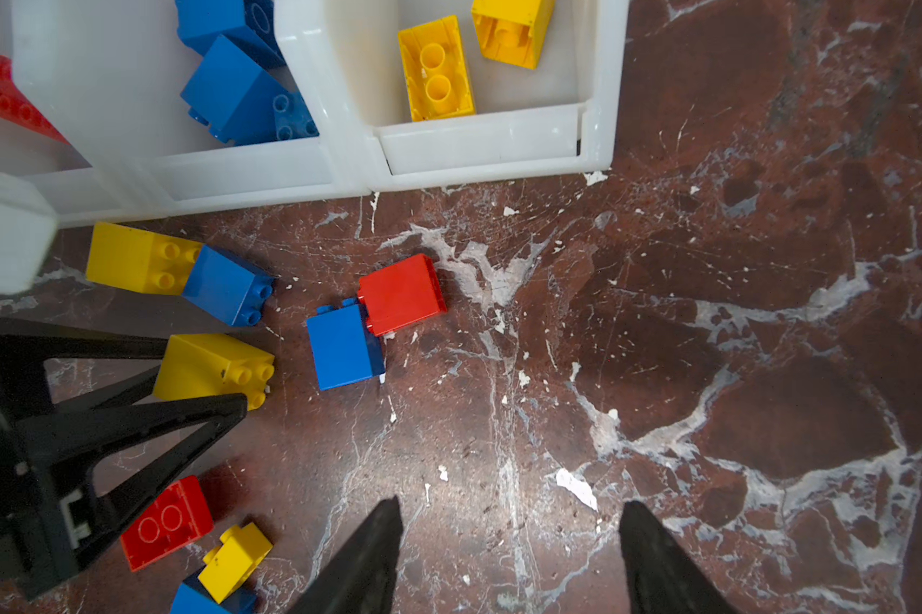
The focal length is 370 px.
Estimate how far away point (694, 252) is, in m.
0.192
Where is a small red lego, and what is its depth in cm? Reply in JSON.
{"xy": [402, 298], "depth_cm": 19.6}
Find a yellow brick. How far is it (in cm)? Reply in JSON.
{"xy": [211, 365], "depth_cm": 19.2}
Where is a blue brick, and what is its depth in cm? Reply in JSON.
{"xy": [344, 345], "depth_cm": 19.9}
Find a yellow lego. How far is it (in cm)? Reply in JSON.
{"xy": [142, 261], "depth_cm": 19.9}
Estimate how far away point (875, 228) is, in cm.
18.2
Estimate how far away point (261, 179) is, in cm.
18.3
